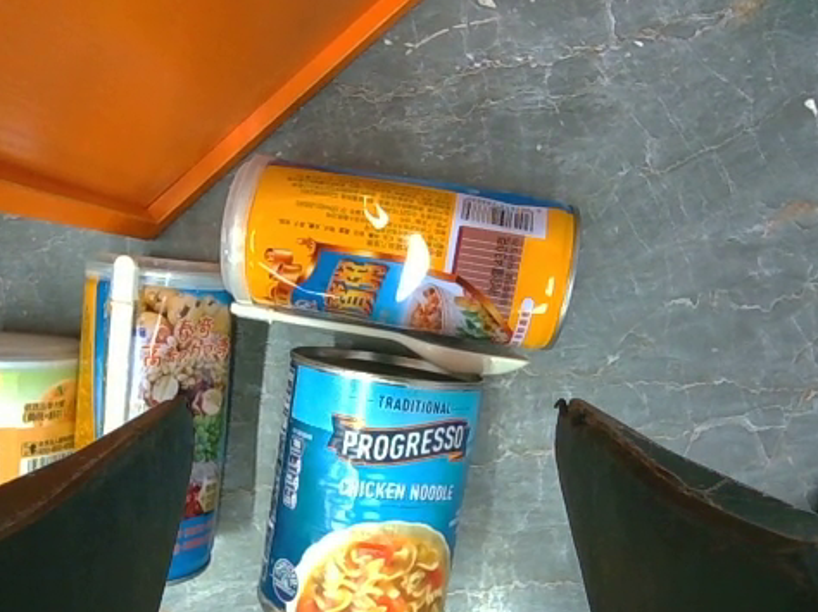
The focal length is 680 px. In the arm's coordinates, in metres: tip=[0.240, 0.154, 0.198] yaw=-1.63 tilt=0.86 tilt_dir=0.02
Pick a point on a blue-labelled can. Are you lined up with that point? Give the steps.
Blue-labelled can: pixel (182, 335)
Where the gripper would land if lowered vertically: (400, 383)
Error right in the picture ≈ -0.094 m
Error up in the picture ≈ 0.017 m
Picture right, in the arm's axes = (cos(yaw), sin(yaw)) = (cos(-1.63), sin(-1.63)) = (-0.059, -0.998)
Picture up, in the arm's axes = (-sin(yaw), cos(yaw)) = (0.998, -0.059)
Move = error right × picture right + error up × picture up = -0.094 × (-0.059, -0.998) + 0.017 × (0.998, -0.059) = (0.023, 0.093) m
Goal = tip + move = (0.240, 0.154) + (0.023, 0.093) = (0.263, 0.247) m
Length of the move = √(0.023² + 0.093²) = 0.096 m
Lined up (within 0.02 m)? 0.096 ≥ 0.02, so no
